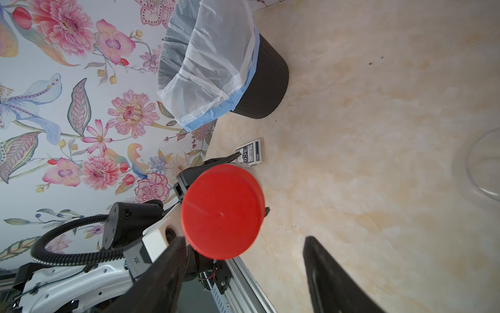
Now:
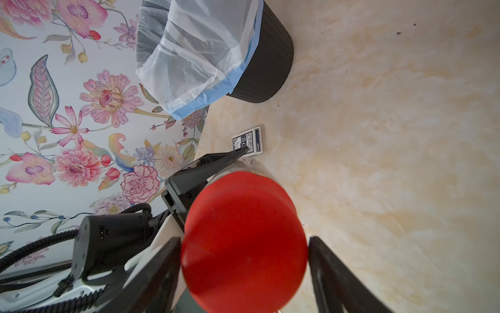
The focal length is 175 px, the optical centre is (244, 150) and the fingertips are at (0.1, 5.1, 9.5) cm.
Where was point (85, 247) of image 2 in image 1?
[115, 224]
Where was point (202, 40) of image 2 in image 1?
[210, 69]
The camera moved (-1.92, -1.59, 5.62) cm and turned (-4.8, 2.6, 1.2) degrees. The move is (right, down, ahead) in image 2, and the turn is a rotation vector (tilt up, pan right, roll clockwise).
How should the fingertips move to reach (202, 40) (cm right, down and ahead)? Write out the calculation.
In image 1: (210, 69)
Lens distortion: small, but non-square pixels can throw off triangulation
Estimated depth: about 24.9 cm
Right of the camera: about -6.0 cm
Down from the camera: about -14.5 cm
From the fingertips = (right, down, depth) - fingertips = (-6.0, -14.5, 24.9) - (0.1, 5.1, 9.5) = (-6.1, -19.6, 15.4) cm
Would the fingertips close on that exact spot? no
